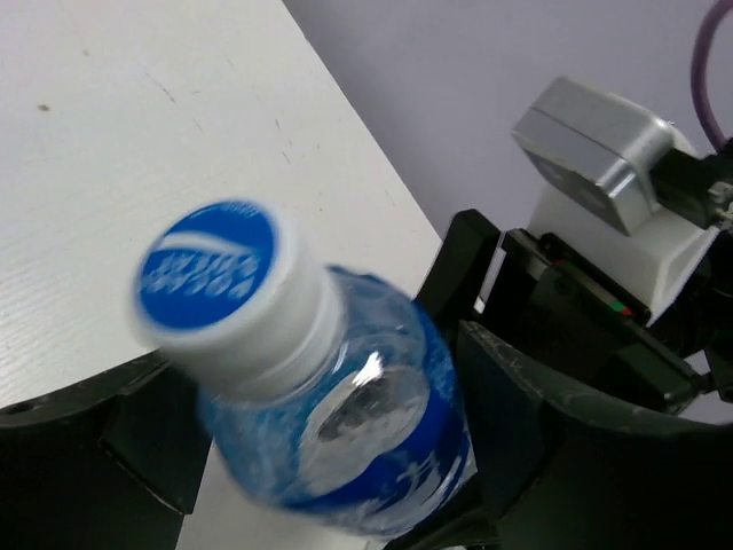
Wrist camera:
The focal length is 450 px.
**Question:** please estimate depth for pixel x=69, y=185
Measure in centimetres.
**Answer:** Estimated at 32.4 cm.

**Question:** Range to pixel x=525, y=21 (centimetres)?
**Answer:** The camera is 54.7 cm from pixel x=525, y=21.

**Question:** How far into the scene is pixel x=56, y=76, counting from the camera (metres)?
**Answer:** About 0.345 m.

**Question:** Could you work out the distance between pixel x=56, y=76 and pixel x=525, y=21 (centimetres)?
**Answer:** Best guess: 50.9 cm.

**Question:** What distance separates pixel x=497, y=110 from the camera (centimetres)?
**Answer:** 60.9 cm, roughly.

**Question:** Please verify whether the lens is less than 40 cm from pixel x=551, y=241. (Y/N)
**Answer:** Y.

